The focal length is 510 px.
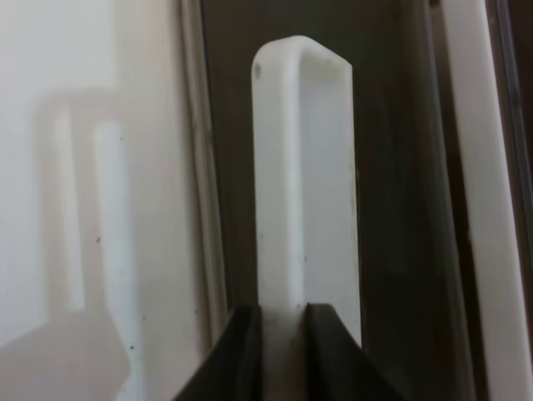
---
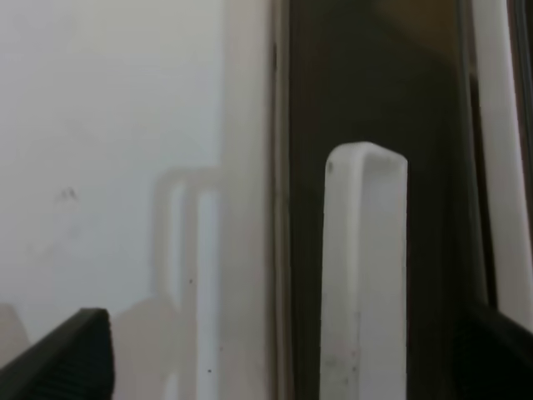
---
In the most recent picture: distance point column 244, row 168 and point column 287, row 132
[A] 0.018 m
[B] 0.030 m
B
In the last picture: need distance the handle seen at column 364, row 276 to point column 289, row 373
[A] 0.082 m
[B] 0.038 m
A
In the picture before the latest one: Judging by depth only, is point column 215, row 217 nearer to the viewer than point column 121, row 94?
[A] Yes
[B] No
B
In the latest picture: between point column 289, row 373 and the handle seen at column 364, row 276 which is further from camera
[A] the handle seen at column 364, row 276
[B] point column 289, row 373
B
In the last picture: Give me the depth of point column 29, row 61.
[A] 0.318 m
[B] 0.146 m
B
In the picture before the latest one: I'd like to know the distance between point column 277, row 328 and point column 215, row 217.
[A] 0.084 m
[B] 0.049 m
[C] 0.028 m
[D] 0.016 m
A
